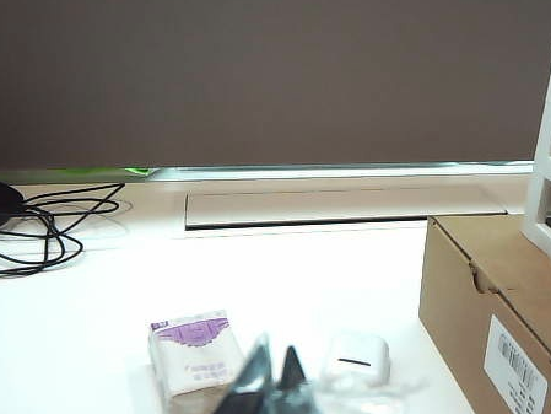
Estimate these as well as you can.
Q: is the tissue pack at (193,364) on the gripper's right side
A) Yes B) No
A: B)
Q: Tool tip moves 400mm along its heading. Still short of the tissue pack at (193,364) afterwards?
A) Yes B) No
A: B)
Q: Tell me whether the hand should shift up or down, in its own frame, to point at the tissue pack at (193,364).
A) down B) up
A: A)
